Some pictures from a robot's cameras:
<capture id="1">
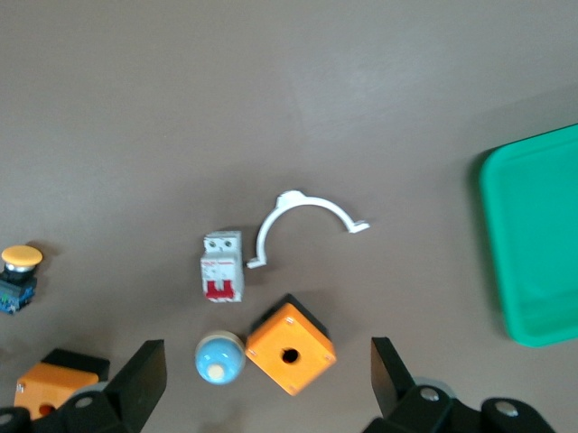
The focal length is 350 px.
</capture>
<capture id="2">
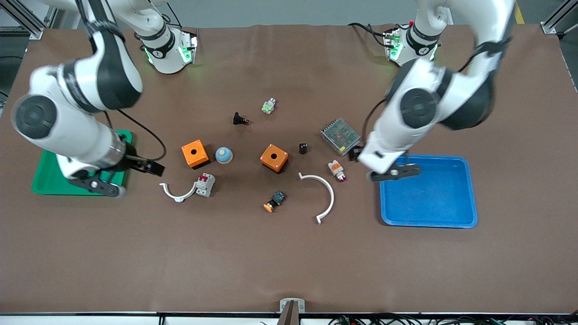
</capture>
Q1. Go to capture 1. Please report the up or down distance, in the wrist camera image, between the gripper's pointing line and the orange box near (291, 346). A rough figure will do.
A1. 0.11 meters down

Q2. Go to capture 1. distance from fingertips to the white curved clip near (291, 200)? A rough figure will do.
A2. 0.26 meters

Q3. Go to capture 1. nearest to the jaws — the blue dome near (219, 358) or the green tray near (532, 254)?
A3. the blue dome

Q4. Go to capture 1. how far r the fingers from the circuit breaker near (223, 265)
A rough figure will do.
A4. 0.22 meters

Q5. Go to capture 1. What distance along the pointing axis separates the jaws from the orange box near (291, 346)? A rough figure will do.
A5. 0.22 meters

